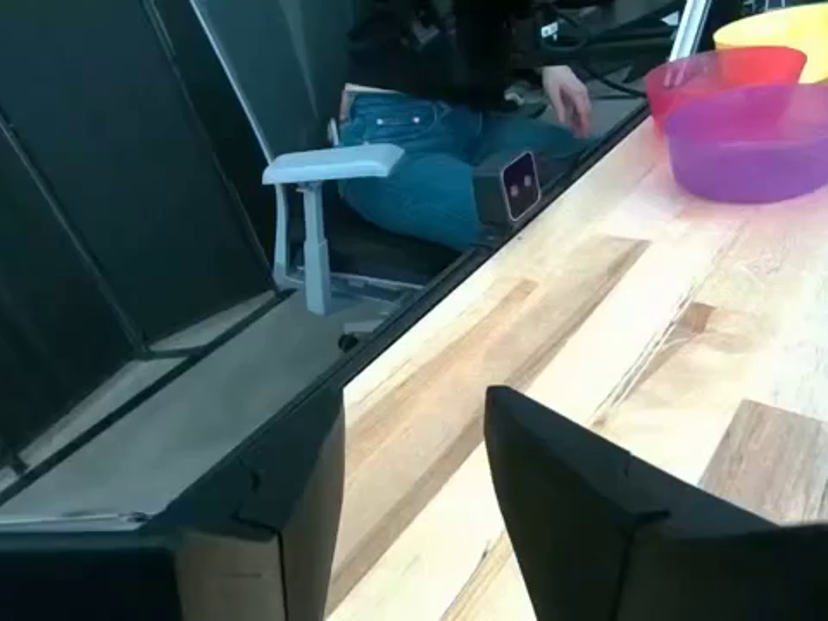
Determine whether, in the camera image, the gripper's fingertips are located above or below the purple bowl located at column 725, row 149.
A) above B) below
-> B
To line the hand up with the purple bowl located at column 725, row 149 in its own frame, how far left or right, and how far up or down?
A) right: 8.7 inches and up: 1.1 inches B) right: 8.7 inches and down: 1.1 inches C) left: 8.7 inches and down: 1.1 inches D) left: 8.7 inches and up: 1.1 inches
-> A
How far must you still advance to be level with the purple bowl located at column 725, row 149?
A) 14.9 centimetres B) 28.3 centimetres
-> B
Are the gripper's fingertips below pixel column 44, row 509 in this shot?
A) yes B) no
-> B
